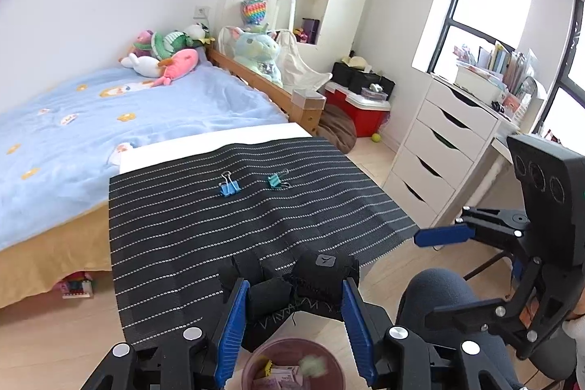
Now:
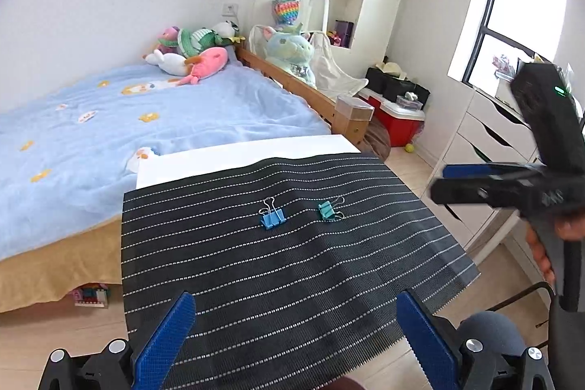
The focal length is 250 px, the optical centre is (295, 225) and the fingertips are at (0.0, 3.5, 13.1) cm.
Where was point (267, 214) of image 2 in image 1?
[225, 185]
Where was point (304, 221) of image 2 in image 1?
[255, 190]
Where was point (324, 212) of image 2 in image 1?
[272, 182]
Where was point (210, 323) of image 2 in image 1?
[179, 275]
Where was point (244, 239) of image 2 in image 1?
[205, 206]
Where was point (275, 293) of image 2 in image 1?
[228, 244]
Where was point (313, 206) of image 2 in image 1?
[263, 178]
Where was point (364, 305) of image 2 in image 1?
[303, 250]
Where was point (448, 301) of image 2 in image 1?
[386, 252]
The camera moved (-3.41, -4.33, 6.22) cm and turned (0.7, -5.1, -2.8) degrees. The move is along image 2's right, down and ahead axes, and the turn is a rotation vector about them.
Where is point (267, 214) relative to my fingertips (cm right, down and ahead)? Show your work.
Match in image 1: (225, 185)
Lens distortion: small
With the camera's turn undone = (225, 185) rotated by (-0.7, 5.1, 2.8) degrees = (250, 186)
Shift in y = 186 - 214 = -28 px
Pixels from centre = 186 - 225 = -39 px
Depth = (focal length * move down - pixels from centre * move ahead) / shift = (250 * (-4.33) - (-39) * 6.22) / (-28) = (-1082.5 - (-242.58)) / (-28) = -839.92 / (-28) = 30.0 cm
Right of the camera = (x - centre x) * depth / focal length = (267 - 295) * 30.0 / 250 = -3.4 cm
Down from the camera = (y - centre y) * depth / focal length = (214 - 225) * 30.0 / 250 = -1.3 cm
From the fingertips = (right, down, depth) - fingertips = (-3.4, -1.3, 30.0) - (0.0, 3.5, 13.1) = (-3.4, -4.8, 16.9) cm
Between the fingers? no
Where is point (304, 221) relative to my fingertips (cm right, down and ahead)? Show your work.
Match in image 1: (255, 190)
Lens distortion: small
With the camera's turn undone = (255, 190) rotated by (-0.7, 5.1, 2.8) degrees = (279, 192)
Shift in y = 192 - 221 = -29 px
Pixels from centre = 192 - 225 = -33 px
Depth = (focal length * move down - pixels from centre * move ahead) / shift = (250 * (-4.33) - (-33) * 6.22) / (-29) = (-1082.5 - (-205.26)) / (-29) = -877.24 / (-29) = 30.2 cm
Right of the camera = (x - centre x) * depth / focal length = (304 - 295) * 30.2 / 250 = 1.1 cm
Down from the camera = (y - centre y) * depth / focal length = (221 - 225) * 30.2 / 250 = -0.5 cm
From the fingertips = (right, down, depth) - fingertips = (1.1, -0.5, 30.2) - (0.0, 3.5, 13.1) = (1.1, -4.0, 17.1) cm
Between the fingers? no
